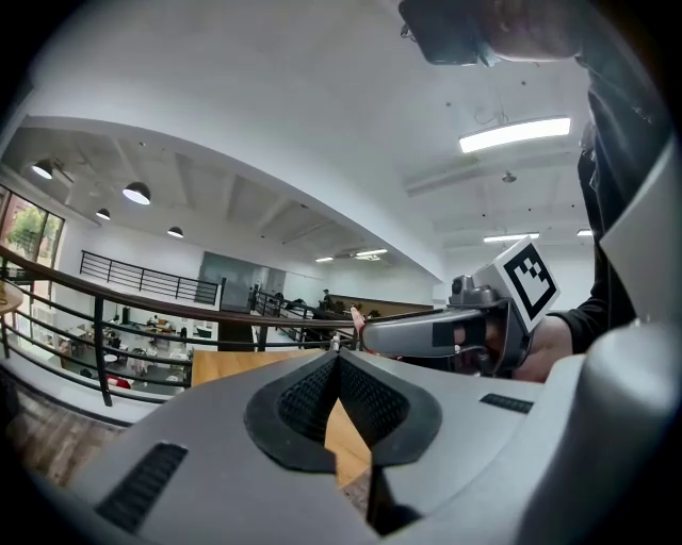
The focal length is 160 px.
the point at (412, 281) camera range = 495 cm
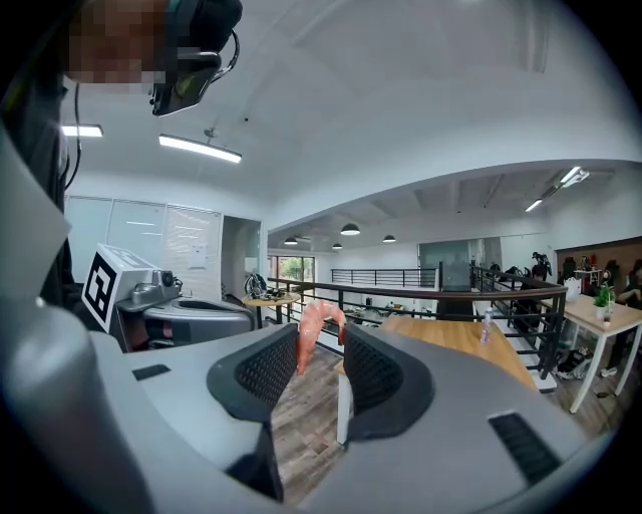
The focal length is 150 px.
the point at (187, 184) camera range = 222 cm
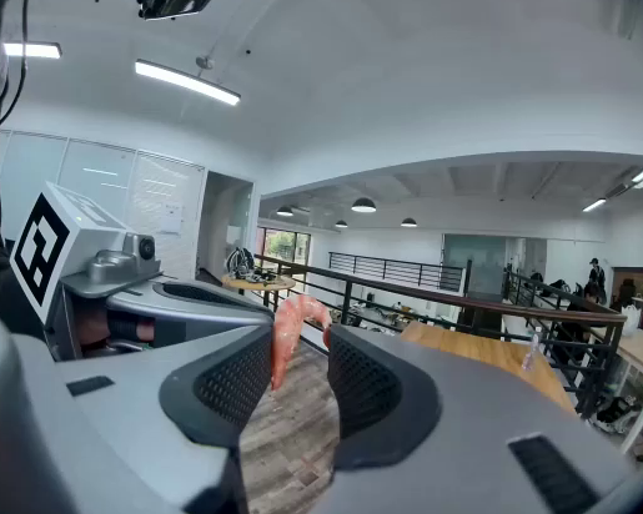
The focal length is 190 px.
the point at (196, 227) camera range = 251 cm
